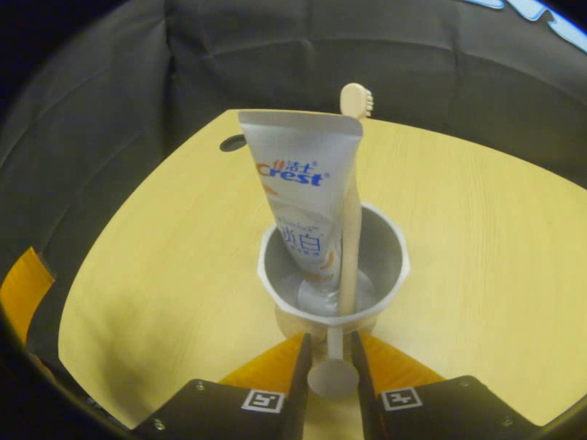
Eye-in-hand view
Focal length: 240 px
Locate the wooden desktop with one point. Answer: (492,250)
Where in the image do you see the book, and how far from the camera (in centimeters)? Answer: not visible
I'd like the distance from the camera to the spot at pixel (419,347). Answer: 16.9 centimetres
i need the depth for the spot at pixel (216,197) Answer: 34.3 centimetres
